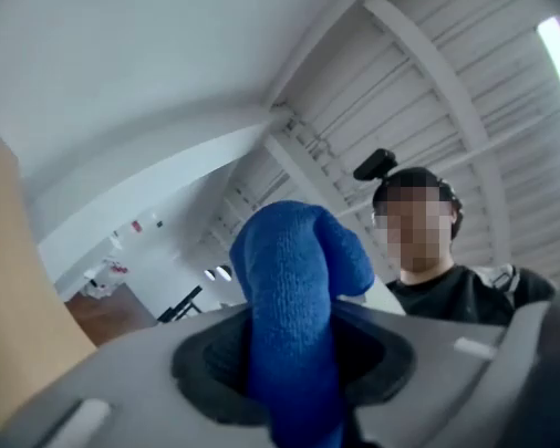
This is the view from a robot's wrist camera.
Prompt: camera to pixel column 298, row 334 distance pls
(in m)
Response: 0.076

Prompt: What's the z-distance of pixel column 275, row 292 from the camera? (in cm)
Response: 8.4

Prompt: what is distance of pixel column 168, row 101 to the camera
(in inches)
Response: 28.8

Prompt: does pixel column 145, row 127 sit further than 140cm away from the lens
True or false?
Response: false

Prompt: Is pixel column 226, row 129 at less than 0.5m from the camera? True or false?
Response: false

